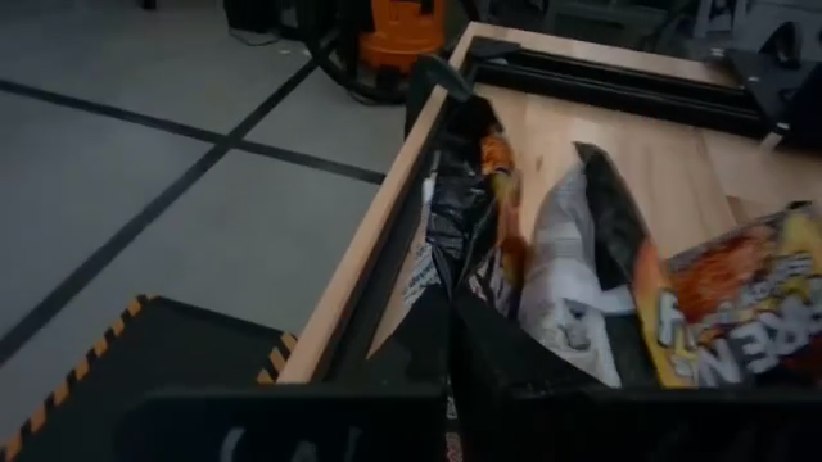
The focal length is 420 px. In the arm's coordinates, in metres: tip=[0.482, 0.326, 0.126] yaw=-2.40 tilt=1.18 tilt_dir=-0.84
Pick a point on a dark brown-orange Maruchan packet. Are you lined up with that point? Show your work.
Dark brown-orange Maruchan packet: pixel (728, 313)
Going straight down, the gripper lands: below the image
Error right in the image ≈ 0.110 m
Error up in the image ≈ 0.027 m
Image right, in the arm's axes = (cos(yaw), sin(yaw)) = (cos(-2.40), sin(-2.40)) = (-0.737, -0.675)
Image up, in the arm's axes = (-sin(yaw), cos(yaw)) = (0.675, -0.737)
Move = error right * image right + error up * image up = 0.110 * (-0.737, -0.675) + 0.027 * (0.675, -0.737) = (-0.063, -0.094) m
Goal = tip + move = (0.482, 0.326) + (-0.063, -0.094) = (0.419, 0.232) m
Length of the move = sqrt((-0.063)^2 + (-0.094)^2) = 0.113 m
Lined up (within 0.02 m)? 0.113 >= 0.02, so no
